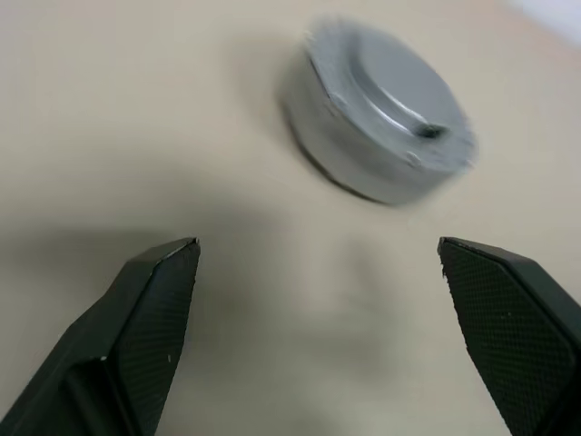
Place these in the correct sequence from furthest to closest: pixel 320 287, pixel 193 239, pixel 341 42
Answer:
pixel 341 42 → pixel 320 287 → pixel 193 239

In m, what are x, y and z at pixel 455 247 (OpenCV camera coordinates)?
(0.043, 0.007, 0.094)

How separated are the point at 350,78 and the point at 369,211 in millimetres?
54

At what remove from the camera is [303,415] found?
0.258 ft

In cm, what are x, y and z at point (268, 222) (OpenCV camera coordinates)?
(-0.8, 0.1, 12.6)

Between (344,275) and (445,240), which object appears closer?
(445,240)

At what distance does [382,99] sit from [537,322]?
97 mm

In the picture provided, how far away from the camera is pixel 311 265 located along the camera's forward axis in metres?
0.12

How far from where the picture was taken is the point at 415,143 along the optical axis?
0.14m

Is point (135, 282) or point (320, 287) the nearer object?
point (135, 282)

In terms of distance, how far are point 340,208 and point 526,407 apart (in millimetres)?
93

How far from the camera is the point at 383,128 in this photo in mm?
135

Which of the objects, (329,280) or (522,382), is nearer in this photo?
(522,382)

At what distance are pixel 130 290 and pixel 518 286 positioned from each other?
0.07 meters

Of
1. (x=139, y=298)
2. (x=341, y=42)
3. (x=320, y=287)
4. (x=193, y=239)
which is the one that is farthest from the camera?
(x=341, y=42)

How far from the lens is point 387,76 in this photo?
14.1 centimetres

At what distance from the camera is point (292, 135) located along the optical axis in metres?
0.16

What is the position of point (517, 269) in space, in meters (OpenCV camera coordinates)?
(0.046, 0.010, 0.072)

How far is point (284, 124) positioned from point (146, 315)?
4.47 inches

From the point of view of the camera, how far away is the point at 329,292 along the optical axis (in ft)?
0.38

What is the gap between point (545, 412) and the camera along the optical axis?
0.198ft

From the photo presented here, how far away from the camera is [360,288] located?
0.403ft

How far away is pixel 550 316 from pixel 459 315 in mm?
32
